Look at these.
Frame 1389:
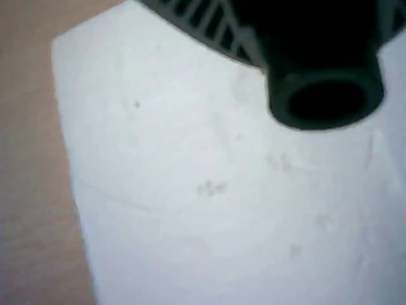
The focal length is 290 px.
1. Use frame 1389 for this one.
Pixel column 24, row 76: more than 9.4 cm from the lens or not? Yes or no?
Yes.
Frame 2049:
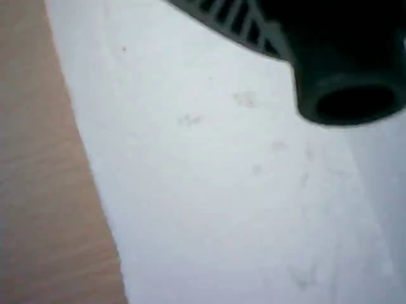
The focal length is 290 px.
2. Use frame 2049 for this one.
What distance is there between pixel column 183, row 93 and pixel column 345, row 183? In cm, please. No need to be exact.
About 16 cm.
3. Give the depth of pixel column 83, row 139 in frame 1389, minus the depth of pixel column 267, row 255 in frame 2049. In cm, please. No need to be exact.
-3 cm.
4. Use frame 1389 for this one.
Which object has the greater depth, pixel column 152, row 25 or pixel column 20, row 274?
Pixel column 20, row 274.
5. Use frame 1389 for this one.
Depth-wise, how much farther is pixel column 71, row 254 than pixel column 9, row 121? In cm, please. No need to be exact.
About 3 cm.
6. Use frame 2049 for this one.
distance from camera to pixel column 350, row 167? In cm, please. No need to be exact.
About 24 cm.
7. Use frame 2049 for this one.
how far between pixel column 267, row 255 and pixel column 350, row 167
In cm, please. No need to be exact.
About 10 cm.
